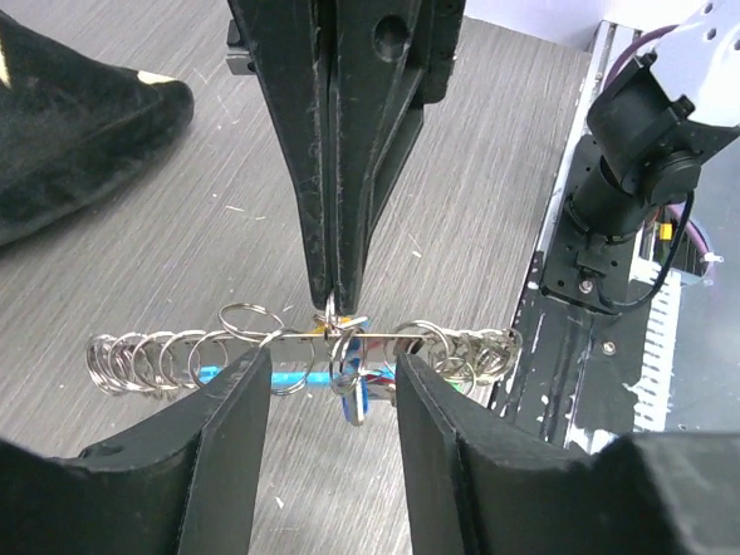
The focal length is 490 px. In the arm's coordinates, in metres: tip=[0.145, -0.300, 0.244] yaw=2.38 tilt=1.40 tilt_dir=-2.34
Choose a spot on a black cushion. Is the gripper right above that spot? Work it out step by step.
Black cushion: at (45, 128)
Spot straight below the gripper: (329, 381)
Error right in the picture ≈ -0.213 m
Error up in the picture ≈ 0.231 m
Picture right, in the arm's axes = (cos(yaw), sin(yaw)) = (cos(2.38), sin(2.38)) = (-0.724, 0.690)
Picture up, in the arm's axes = (-sin(yaw), cos(yaw)) = (-0.690, -0.724)
Move = error right × picture right + error up × picture up = -0.213 × (-0.724, 0.690) + 0.231 × (-0.690, -0.724) = (-0.005, -0.314) m
Goal = tip + move = (0.145, -0.300) + (-0.005, -0.314) = (0.140, -0.614) m
Length of the move = √((-0.005)² + (-0.314)²) = 0.314 m
Lined up (within 0.02 m)? 0.314 ≥ 0.02, so no
